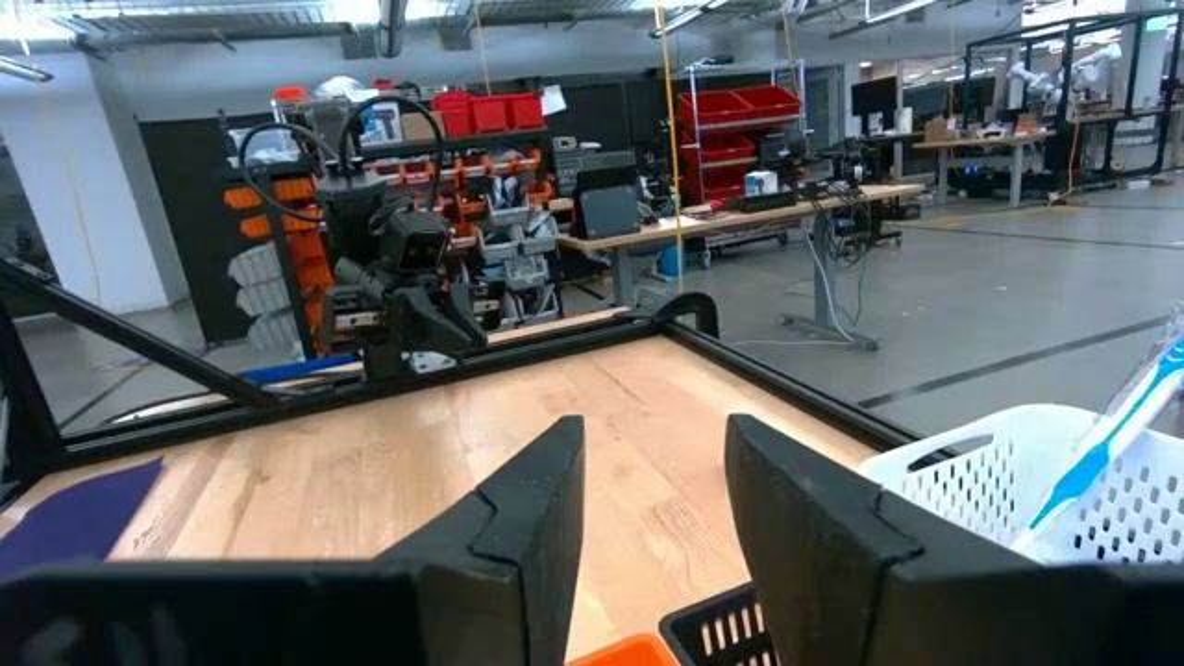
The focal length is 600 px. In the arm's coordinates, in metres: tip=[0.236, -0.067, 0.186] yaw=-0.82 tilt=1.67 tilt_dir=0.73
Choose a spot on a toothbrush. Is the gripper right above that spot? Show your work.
Toothbrush: pixel (1120, 428)
Going straight down, the gripper lands: below the image
Offset right in the image ≈ 0.238 m
Offset up in the image ≈ 0.168 m
Image right, in the arm's axes = (cos(yaw), sin(yaw)) = (cos(-0.82), sin(-0.82)) = (0.682, -0.731)
Image up, in the arm's axes = (-sin(yaw), cos(yaw)) = (0.731, 0.682)
Move = offset right × image right + offset up × image up = 0.238 × (0.682, -0.731) + 0.168 × (0.731, 0.682) = (0.285, -0.059) m
Target = tip + move = (0.236, -0.067) + (0.285, -0.059) = (0.521, -0.126) m
Length of the move = √(0.285² + (-0.059)²) = 0.291 m
Lined up (within 0.02 m)? 0.291 ≥ 0.02, so no
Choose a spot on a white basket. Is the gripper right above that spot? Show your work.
White basket: pixel (985, 489)
Going straight down, the gripper lands: below the image
Offset right in the image ≈ 0.188 m
Offset up in the image ≈ 0.190 m
Image right, in the arm's axes = (cos(yaw), sin(yaw)) = (cos(-0.82), sin(-0.82)) = (0.682, -0.731)
Image up, in the arm's axes = (-sin(yaw), cos(yaw)) = (0.731, 0.682)
Move = offset right × image right + offset up × image up = 0.188 × (0.682, -0.731) + 0.190 × (0.731, 0.682) = (0.267, -0.008) m
Target = tip + move = (0.236, -0.067) + (0.267, -0.008) = (0.503, -0.075) m
Length of the move = √(0.267² + (-0.008)²) = 0.267 m
Lined up (within 0.02 m)? 0.267 ≥ 0.02, so no
